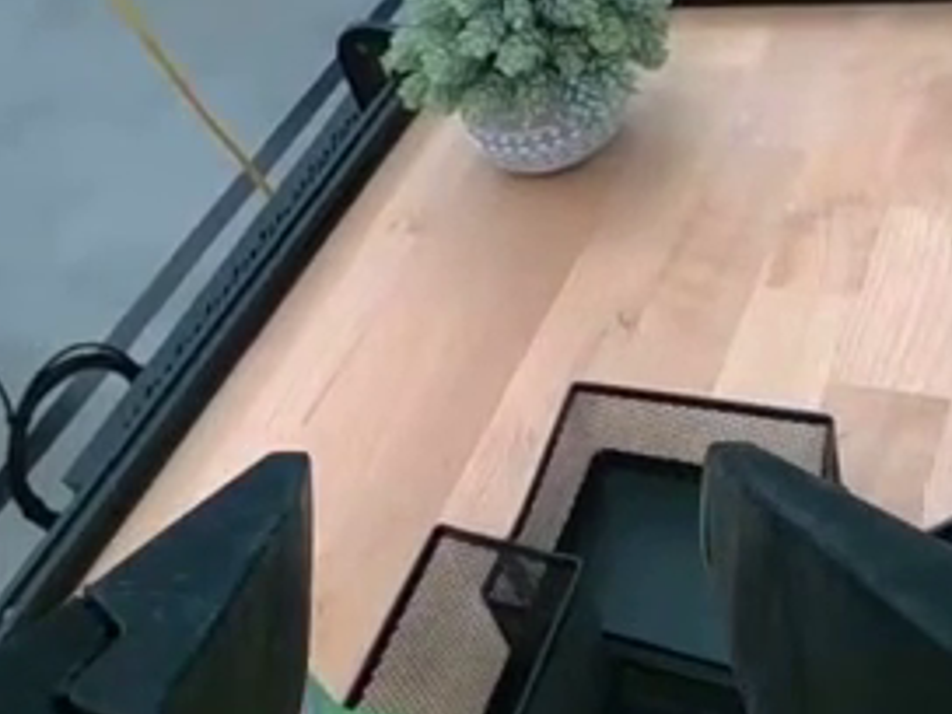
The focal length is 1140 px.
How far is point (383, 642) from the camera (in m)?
0.35
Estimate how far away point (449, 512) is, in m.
0.50
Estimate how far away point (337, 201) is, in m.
0.69
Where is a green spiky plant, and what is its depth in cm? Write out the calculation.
Position in the image: (537, 12)
Opposite edges: (404, 7), (666, 7)
Apparent size = 666 - 404 = 262 px
Physical size ~ 13.6 cm
Depth = focal length * physical size / apparent size = 1140 * 13.6 / 262 = 59.2 cm
